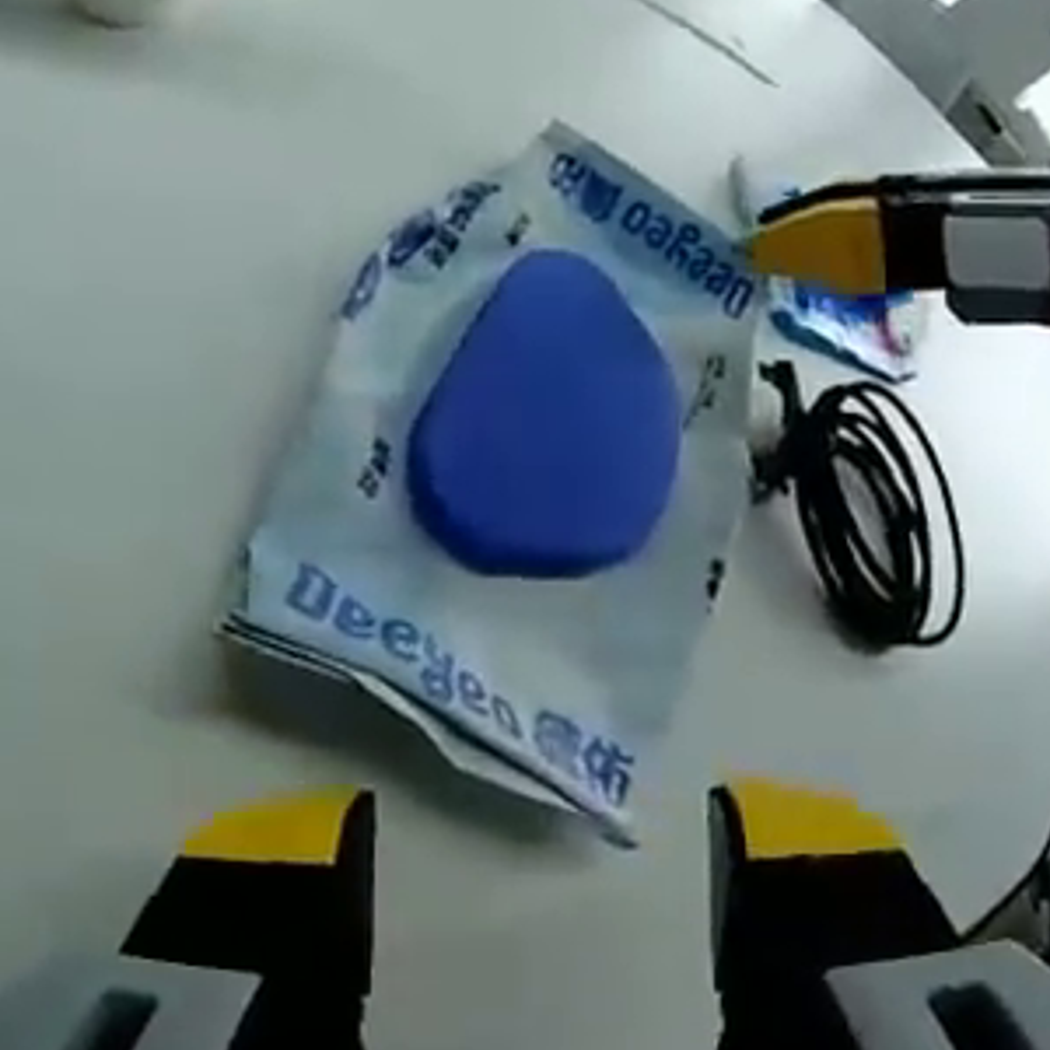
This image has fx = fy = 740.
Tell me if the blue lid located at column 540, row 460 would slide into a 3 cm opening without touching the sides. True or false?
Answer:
False
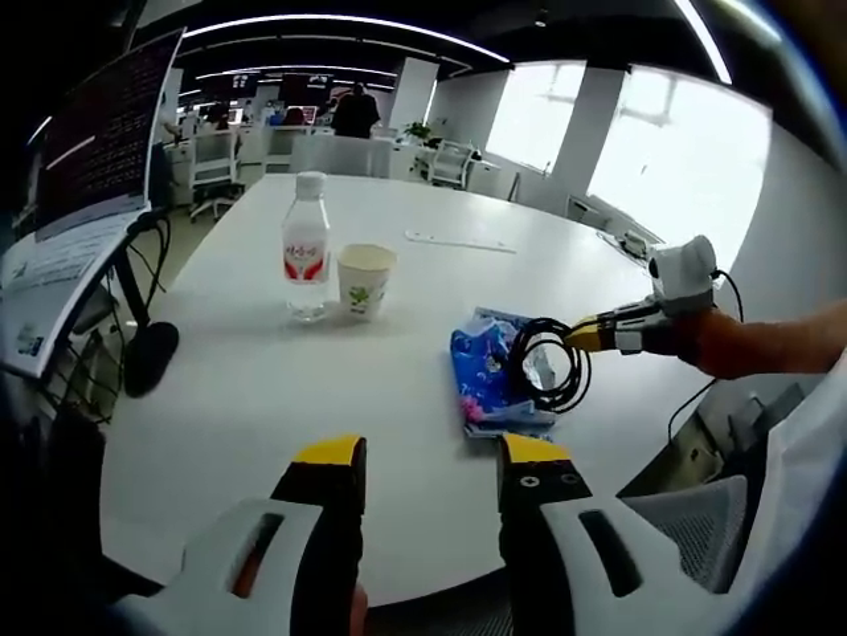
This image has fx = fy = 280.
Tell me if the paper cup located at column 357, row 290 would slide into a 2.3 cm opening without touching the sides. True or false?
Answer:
False
